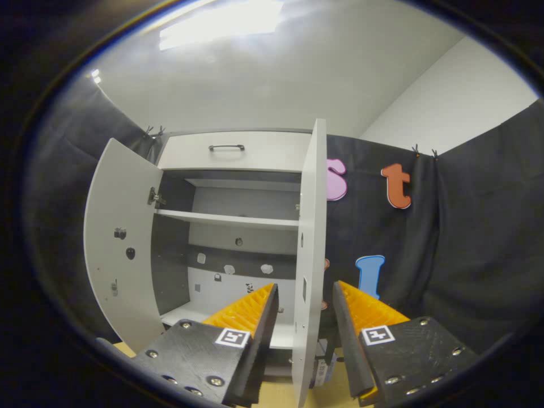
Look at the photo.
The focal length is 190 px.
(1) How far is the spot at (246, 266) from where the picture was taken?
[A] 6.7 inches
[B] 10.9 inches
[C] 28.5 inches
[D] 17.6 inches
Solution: C
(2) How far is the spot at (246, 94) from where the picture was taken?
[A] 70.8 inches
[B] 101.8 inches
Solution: A
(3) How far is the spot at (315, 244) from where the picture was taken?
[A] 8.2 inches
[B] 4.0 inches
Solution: A
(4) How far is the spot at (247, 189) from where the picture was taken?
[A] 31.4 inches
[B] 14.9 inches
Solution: A
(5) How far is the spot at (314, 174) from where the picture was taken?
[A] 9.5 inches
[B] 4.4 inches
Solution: A
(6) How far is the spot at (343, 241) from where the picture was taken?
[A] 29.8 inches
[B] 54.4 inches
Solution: A
